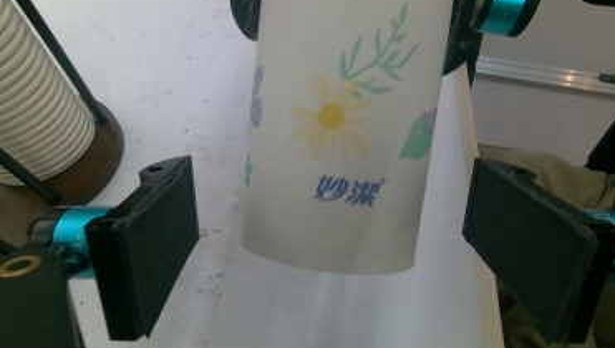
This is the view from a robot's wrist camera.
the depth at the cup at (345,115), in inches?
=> It's 3.3 in away.
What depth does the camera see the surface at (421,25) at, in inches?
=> I'd estimate 3.4 in.
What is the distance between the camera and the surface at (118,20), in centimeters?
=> Somewhere near 33.7 cm.
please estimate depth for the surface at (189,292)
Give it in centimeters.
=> Roughly 20.0 cm from the viewpoint.
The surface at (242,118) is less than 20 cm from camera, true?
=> No.
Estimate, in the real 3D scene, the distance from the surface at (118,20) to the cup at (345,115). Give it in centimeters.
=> It comes to 34.3 cm.
